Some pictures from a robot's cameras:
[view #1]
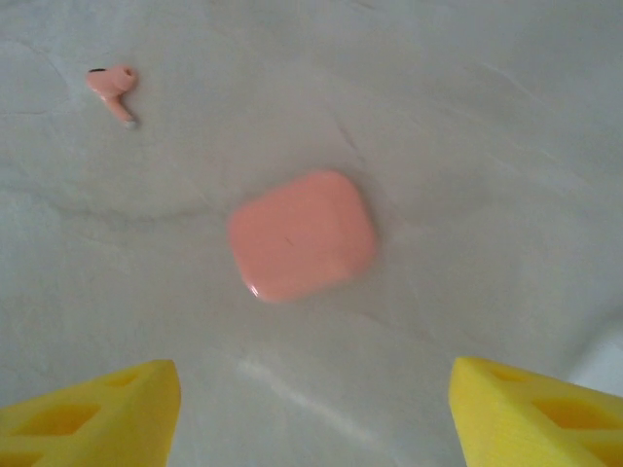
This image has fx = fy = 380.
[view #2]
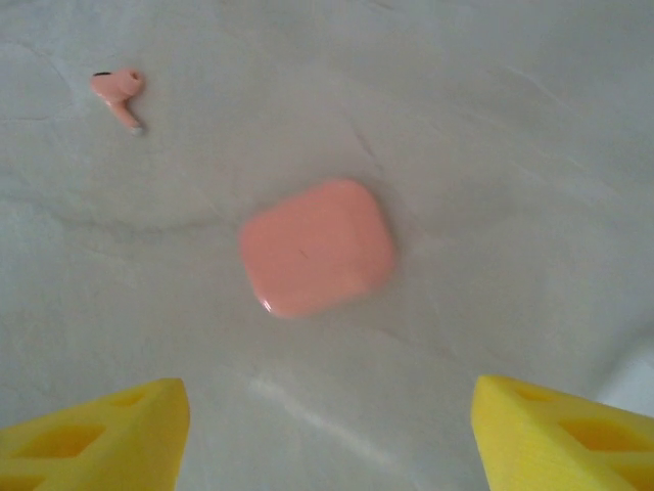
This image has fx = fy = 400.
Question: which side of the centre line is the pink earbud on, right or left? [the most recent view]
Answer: left

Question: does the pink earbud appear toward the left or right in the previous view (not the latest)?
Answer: left

